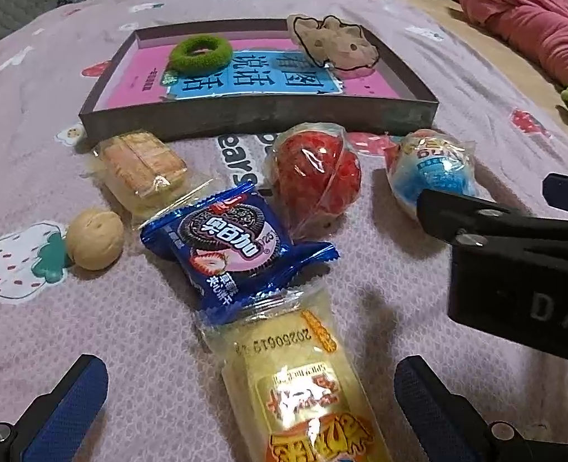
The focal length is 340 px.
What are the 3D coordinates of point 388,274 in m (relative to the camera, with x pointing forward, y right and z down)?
(0.168, 0.053, 0.021)

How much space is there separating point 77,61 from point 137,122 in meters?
0.259

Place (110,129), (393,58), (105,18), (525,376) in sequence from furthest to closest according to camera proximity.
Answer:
1. (105,18)
2. (393,58)
3. (110,129)
4. (525,376)

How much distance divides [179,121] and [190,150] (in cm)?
2.6

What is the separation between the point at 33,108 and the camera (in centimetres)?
28.6

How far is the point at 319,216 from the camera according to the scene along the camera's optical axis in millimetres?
171

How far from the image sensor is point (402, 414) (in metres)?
0.119

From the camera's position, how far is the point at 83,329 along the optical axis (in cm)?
13.9

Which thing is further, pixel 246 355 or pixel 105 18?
pixel 105 18

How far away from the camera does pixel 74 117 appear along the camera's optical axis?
0.905 feet

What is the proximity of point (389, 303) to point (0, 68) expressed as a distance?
0.634 meters

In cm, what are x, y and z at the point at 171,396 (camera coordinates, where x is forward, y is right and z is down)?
(12.2, -4.5, 6.6)

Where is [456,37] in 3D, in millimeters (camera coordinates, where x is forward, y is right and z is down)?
(529, 340, -380)

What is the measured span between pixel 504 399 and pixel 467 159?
0.126 meters

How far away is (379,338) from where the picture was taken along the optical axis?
0.468 ft

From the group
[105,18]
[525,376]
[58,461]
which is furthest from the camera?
[105,18]

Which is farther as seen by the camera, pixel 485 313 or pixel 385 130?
pixel 385 130

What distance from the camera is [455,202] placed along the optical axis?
112 millimetres

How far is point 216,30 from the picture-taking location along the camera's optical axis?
39.2cm

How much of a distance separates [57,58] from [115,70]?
188 mm

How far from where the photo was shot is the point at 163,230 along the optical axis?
16.5 centimetres

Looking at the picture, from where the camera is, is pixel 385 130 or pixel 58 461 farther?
pixel 385 130

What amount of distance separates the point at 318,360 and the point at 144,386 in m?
0.074
